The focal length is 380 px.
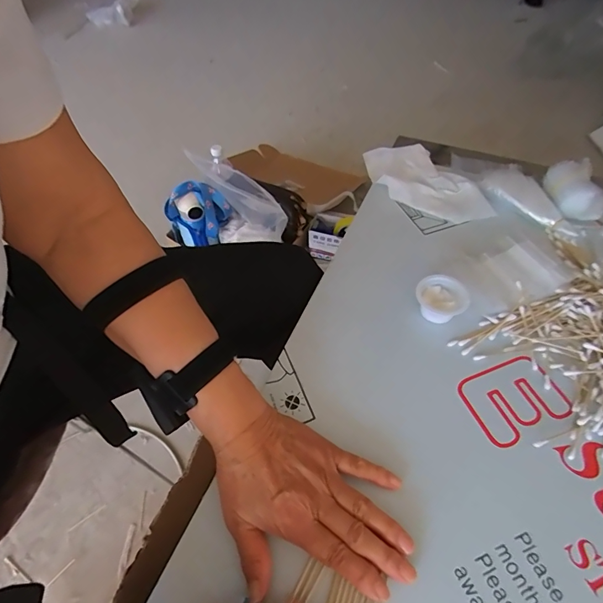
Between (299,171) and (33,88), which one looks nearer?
(33,88)

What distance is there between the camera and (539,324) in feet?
1.292

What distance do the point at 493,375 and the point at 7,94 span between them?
41.2 centimetres

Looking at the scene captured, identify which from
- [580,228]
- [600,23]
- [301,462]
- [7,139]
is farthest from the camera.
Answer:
[600,23]

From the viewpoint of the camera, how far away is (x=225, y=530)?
0.295 metres

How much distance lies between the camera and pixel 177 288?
0.312 m

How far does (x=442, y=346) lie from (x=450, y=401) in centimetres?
6.1

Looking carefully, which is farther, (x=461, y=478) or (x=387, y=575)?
(x=461, y=478)

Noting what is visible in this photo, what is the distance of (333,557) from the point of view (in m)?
0.273

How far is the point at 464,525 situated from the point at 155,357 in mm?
276

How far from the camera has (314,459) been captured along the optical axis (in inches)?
12.05

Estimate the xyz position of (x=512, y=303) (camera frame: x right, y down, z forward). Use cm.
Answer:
(23.0, 0.3, 40.9)

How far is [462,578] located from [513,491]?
0.262 ft

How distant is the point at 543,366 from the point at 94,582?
785 millimetres

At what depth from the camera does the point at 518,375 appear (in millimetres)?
368

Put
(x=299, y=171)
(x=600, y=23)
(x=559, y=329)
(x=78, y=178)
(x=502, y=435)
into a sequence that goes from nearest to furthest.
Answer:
(x=78, y=178), (x=502, y=435), (x=559, y=329), (x=299, y=171), (x=600, y=23)

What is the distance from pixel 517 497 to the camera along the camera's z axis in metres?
0.301

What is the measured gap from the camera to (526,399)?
1.157 ft

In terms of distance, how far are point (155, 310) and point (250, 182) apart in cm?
58.1

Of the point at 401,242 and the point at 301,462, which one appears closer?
the point at 301,462

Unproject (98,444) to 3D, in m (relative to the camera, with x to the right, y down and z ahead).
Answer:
(-0.411, 0.290, 0.790)

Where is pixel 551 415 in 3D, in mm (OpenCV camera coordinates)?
(231, 106, 342)

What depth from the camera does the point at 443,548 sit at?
0.288 meters
